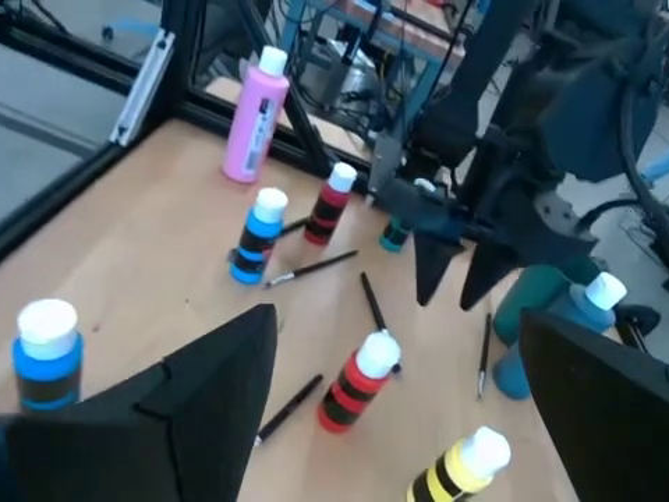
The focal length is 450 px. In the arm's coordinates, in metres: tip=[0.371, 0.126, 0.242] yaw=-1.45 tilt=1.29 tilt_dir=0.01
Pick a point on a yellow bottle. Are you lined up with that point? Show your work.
Yellow bottle: pixel (460, 474)
Going straight down, the gripper lands: below the image
Error right in the image ≈ 0.138 m
Error up in the image ≈ 0.073 m
Image right, in the arm's axes = (cos(yaw), sin(yaw)) = (cos(-1.45), sin(-1.45)) = (0.121, -0.993)
Image up, in the arm's axes = (-sin(yaw), cos(yaw)) = (0.993, 0.121)
Move = error right · image right + error up · image up = 0.138 · (0.121, -0.993) + 0.073 · (0.993, 0.121) = (0.089, -0.128) m
Goal = tip + move = (0.371, 0.126) + (0.089, -0.128) = (0.460, -0.002) m
Distance to move = √(0.089² + (-0.128)²) = 0.156 m
Lined up (within 0.02 m)? 0.156 ≥ 0.02, so no
